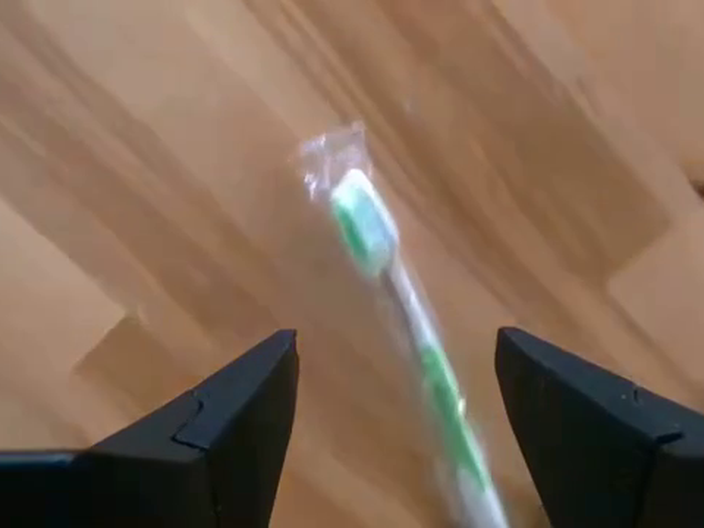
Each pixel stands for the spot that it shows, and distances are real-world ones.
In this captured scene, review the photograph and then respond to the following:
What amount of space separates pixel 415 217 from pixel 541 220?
0.045 meters

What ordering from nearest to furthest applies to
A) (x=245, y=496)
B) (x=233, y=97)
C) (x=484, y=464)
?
(x=245, y=496), (x=233, y=97), (x=484, y=464)

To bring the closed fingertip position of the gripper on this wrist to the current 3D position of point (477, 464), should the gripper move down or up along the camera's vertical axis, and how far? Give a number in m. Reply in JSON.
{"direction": "down", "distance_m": 0.063}

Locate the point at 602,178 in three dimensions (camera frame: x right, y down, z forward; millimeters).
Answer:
(88, -30, 165)

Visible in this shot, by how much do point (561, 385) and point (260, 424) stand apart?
0.049m

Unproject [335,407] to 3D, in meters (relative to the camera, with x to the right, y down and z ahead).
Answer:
(-0.006, 0.055, 0.181)

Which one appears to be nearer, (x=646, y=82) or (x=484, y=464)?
(x=646, y=82)

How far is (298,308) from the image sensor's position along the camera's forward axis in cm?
17.1

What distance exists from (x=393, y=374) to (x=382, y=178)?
7.3 cm

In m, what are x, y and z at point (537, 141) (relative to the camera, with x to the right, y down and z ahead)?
(0.064, -0.042, 0.161)

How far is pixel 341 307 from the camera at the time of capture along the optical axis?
0.172 m

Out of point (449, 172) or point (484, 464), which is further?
point (484, 464)

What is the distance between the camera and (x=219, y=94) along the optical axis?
154 mm

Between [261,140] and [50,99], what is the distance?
69 millimetres

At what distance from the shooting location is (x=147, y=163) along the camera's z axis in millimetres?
157

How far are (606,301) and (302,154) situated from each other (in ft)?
0.406

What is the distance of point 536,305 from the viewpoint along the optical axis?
0.174 metres

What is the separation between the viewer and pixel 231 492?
0.064 metres

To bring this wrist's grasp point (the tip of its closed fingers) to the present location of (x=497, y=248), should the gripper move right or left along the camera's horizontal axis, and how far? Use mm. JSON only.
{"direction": "right", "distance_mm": 40}

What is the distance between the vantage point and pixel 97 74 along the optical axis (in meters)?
0.153

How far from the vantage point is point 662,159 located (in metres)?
0.164

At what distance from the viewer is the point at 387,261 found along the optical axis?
0.554ft

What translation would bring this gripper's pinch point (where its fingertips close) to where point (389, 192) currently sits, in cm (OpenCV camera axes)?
(0.0, -4.3, 5.4)

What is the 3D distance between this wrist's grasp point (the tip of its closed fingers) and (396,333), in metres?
0.067

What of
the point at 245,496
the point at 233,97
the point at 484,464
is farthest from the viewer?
the point at 484,464

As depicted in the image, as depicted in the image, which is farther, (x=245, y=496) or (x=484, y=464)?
(x=484, y=464)

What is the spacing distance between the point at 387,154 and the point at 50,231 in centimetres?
11.7
